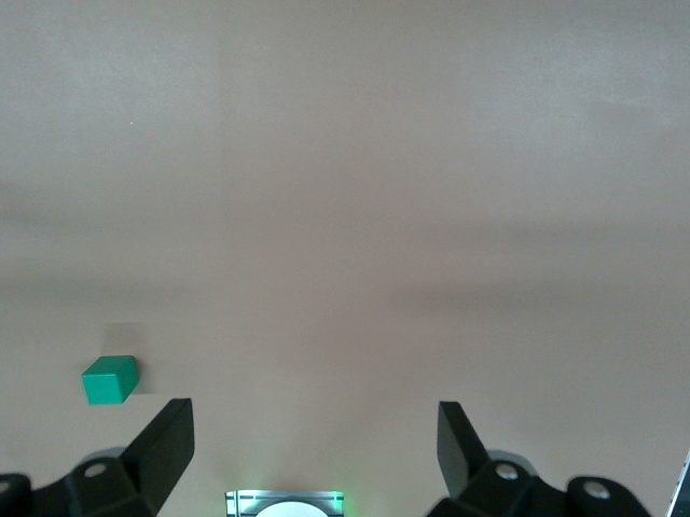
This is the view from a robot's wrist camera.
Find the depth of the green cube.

22.3 inches

